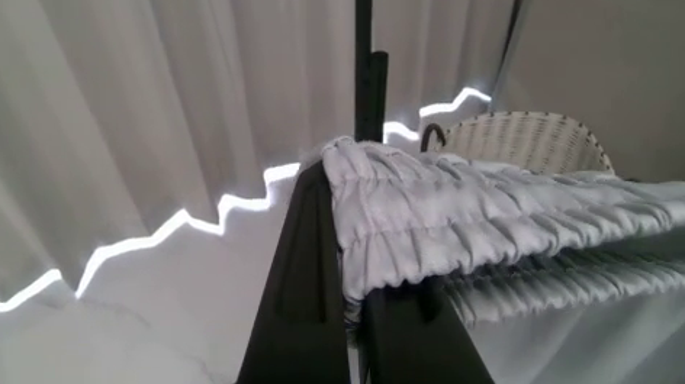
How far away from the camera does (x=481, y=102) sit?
6.197ft

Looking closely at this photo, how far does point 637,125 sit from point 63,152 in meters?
1.52

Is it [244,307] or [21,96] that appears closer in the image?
[21,96]

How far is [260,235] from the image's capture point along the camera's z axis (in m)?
1.41

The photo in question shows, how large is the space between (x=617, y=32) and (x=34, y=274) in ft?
5.61

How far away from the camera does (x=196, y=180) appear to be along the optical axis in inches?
52.52

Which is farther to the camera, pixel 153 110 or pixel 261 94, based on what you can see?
pixel 261 94

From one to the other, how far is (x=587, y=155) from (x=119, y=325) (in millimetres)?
1155

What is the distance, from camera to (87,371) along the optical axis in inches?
42.55

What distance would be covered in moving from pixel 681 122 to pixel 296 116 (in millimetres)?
1024

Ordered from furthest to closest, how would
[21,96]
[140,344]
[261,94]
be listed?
[261,94] → [140,344] → [21,96]

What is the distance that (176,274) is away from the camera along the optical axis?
4.238 feet

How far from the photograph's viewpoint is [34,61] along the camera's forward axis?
37.14 inches

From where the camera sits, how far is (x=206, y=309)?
47.81 inches

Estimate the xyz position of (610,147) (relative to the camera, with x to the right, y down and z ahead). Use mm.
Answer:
(775, -131, 1444)

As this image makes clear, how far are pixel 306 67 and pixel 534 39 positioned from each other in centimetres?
71.6

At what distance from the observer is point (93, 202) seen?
1224mm

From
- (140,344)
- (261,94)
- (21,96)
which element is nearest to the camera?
(21,96)

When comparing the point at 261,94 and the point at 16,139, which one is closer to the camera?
the point at 16,139

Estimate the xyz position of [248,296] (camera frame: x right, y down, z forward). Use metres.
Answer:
(-0.249, 0.280, 1.245)

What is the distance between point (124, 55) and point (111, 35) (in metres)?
0.06

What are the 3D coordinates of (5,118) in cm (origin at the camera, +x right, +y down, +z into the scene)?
(-74.4, -16.4, 96.9)

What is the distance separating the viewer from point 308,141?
1539mm
